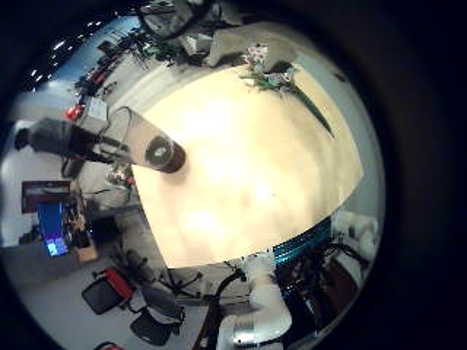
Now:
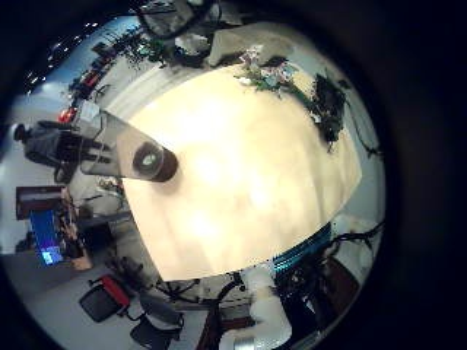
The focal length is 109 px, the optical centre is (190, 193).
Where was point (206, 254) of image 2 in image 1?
[210, 242]
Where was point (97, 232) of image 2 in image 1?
[103, 225]
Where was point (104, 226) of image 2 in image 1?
[111, 219]
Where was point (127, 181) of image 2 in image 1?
[138, 172]
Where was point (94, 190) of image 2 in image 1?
[102, 184]
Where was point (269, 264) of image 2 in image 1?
[269, 255]
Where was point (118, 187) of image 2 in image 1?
[126, 181]
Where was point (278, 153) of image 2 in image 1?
[278, 149]
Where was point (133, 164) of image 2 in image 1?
[145, 154]
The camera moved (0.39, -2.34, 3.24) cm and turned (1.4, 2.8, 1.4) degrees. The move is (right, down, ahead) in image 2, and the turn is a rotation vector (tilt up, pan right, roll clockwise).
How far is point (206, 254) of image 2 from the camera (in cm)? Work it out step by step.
Same point in image 1: (210, 242)
Lens distortion: too large to triangulate
Depth by eye ≈ 34.3 cm
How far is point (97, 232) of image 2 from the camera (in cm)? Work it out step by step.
Same point in image 1: (103, 225)
Lens distortion: too large to triangulate
Depth by eye ≈ 143.5 cm
